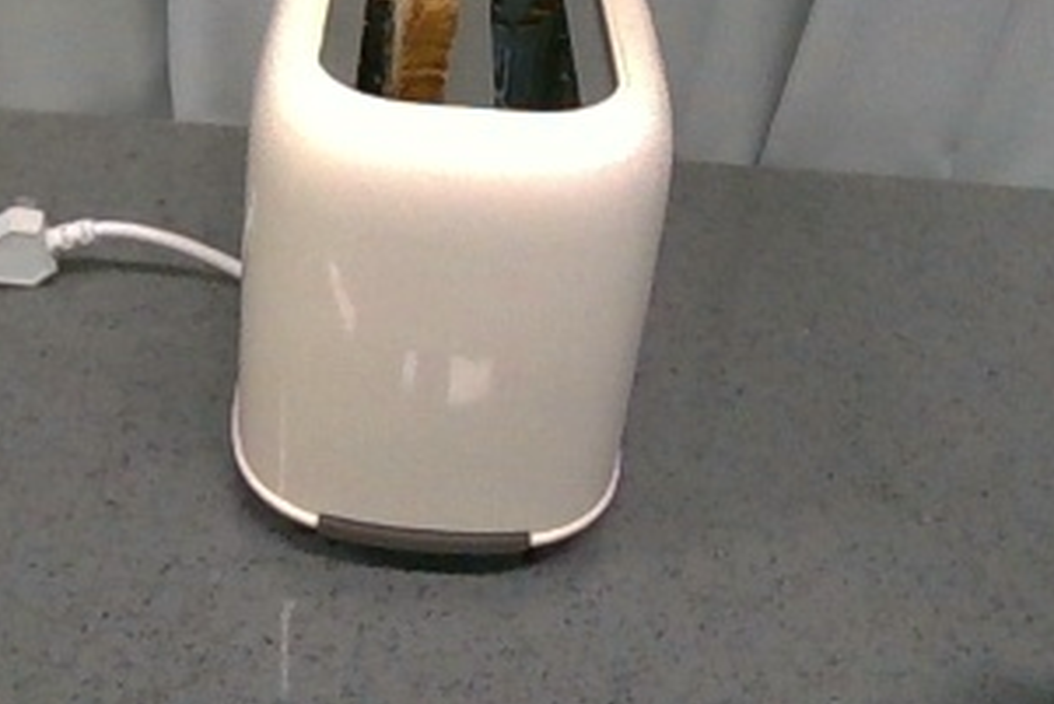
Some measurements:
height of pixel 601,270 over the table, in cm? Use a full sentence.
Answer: Pixel 601,270 is 12.5 cm above the table.
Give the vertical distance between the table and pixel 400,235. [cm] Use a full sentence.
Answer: Relative to the table, the height of pixel 400,235 is 13.5 cm.
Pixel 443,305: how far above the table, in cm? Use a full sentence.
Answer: Measured up from the table, pixel 443,305 is at 11.3 cm.
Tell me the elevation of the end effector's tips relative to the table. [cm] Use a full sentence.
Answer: To bring its tips level with the table, the hand must descend 28.0 cm.
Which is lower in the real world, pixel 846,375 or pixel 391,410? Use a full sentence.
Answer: The one that's lower is pixel 846,375.
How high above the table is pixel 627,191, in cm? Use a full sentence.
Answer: Relative to the table, the height of pixel 627,191 is 14.9 cm.
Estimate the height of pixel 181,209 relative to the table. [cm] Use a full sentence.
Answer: Pixel 181,209 is 0.0 cm above the table.
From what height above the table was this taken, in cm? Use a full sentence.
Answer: The lens's height over the table is 35.1 cm.
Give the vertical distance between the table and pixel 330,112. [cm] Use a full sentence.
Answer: Pixel 330,112 is 16.4 cm above the table.
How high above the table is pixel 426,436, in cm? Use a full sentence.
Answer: Pixel 426,436 is 6.3 cm above the table.
